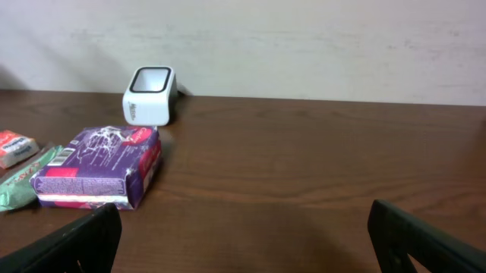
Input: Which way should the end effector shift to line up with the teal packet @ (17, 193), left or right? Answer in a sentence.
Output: In the photo, the teal packet @ (17, 193) is found to the left of the gripper.
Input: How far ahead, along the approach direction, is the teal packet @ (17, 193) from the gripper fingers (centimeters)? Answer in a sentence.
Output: The fingertips would draw level with the teal packet @ (17, 193) after a forward move of 15.5 centimeters.
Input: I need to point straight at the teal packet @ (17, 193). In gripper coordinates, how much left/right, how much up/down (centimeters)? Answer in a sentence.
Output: In the gripper's own frame, pointing the fingers straight at the teal packet @ (17, 193) calls for a shift of 25.9 centimeters to the left and 10.7 centimeters down.
